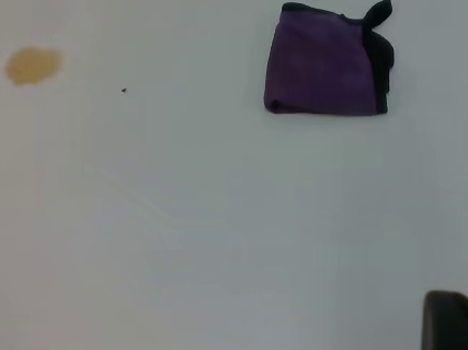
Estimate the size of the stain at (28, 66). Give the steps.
True size ≈ 4.9 cm
Opposite edges: (6, 66), (59, 66)
Size in the image = 59 - 6 = 53 px
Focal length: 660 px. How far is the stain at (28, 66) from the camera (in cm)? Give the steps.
Depth = focal length · true size / size in the image = 660 · 4.9 / 53 = 61.0 cm
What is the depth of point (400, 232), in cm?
53.0
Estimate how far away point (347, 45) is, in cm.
61.1
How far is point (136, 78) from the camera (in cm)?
61.2
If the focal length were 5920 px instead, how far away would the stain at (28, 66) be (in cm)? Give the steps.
Depth = focal length · true size / size in the image = 5920 · 4.9 / 53 = 547.3 cm
